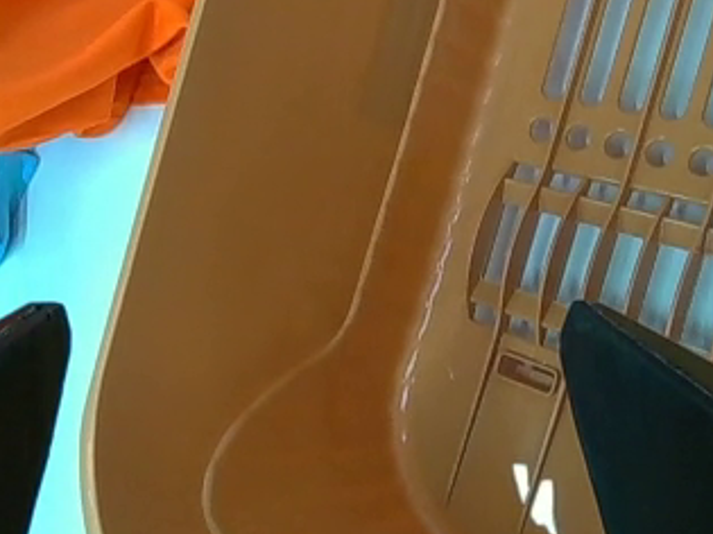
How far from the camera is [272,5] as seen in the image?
0.273m

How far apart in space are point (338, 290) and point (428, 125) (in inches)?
2.96

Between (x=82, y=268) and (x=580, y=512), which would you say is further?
(x=82, y=268)

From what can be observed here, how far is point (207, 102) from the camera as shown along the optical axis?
0.265 metres

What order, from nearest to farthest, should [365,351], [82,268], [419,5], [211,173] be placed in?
1. [211,173]
2. [419,5]
3. [365,351]
4. [82,268]

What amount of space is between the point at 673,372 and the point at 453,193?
260 millimetres

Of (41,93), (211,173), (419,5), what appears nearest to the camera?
(211,173)

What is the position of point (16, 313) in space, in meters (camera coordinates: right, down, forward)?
(-0.053, 0.007, 0.136)

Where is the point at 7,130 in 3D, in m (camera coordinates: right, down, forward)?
(-0.173, -0.068, 0.428)

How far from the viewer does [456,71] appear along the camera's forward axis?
35.2 cm

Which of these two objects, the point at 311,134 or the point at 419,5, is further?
the point at 419,5

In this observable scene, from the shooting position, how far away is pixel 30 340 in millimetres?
131

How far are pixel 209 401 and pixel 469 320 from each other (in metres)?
0.117

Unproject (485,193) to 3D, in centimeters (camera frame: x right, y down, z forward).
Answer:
(5.2, -3.0, 36.2)

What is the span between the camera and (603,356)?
13.3cm

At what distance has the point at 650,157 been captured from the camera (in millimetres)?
331

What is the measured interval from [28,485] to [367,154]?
0.218 m

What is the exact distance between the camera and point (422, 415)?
37.1 cm

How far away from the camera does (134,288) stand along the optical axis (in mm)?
264

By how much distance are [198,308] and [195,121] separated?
0.200 feet

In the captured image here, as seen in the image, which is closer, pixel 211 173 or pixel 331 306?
pixel 211 173

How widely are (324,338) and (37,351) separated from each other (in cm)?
20.9

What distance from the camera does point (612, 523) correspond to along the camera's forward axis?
13.2 centimetres
